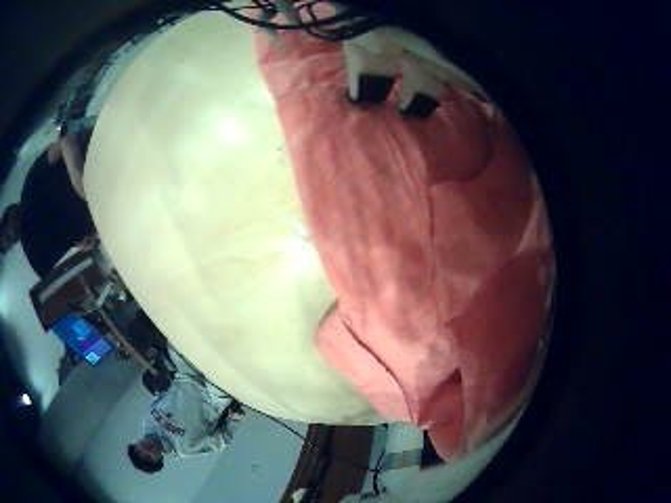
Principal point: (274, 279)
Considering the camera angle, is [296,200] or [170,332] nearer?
[296,200]

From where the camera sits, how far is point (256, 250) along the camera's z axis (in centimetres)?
9.7

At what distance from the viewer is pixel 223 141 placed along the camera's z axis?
0.067m

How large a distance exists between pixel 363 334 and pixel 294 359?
86 mm

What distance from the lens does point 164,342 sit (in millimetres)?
1532

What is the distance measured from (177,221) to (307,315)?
123 mm

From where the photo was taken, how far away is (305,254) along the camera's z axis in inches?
3.45

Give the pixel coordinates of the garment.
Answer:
(420, 231)

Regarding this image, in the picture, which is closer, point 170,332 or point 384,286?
point 384,286

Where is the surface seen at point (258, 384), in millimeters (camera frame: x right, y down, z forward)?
(-25, 172, 225)

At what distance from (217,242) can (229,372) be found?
23.0cm

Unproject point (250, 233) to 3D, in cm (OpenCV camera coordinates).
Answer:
(-1.4, -2.8, 9.2)

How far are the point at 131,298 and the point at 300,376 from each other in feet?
7.715

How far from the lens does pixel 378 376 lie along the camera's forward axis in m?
0.097

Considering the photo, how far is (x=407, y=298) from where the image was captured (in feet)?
0.207

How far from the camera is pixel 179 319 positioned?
0.645ft

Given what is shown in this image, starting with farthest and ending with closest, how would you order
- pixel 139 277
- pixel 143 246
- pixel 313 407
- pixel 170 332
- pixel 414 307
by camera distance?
1. pixel 170 332
2. pixel 313 407
3. pixel 139 277
4. pixel 143 246
5. pixel 414 307

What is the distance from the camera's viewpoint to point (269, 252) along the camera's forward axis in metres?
0.095
